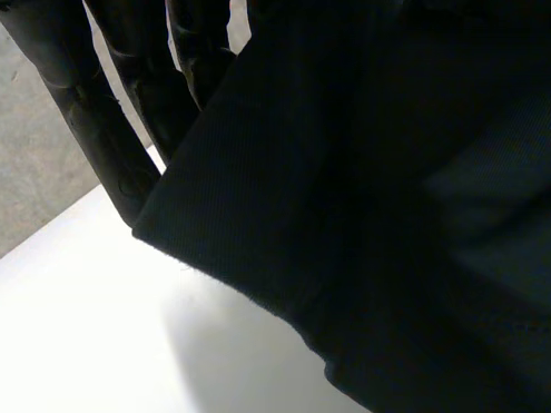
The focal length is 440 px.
Measure the straight-line distance from the spot at (57, 116) to the spot at (75, 173). Measure in centimetres. Number only.
7.0
How far from the camera would you say the spot at (19, 126) is, in centimetres? Number only.
49.8
Give me the direct distance from the spot at (43, 89) to the spot at (19, 126). Measure in centimetres. Number only.
5.1
quick q: the spot at (75, 173) under 20 cm from the cam?
No
100 cm: is the spot at (234, 2) farther than that from the camera?
No
So how far away from us is the spot at (43, 89) in this picture, in centimetres? Number only.
50.1
Between the spot at (77, 209) and the spot at (234, 2), what's the distance, in centimetres? Number only.
33.0
How far from the camera would you say the spot at (57, 116) is, in centimetres? Number only.
51.3
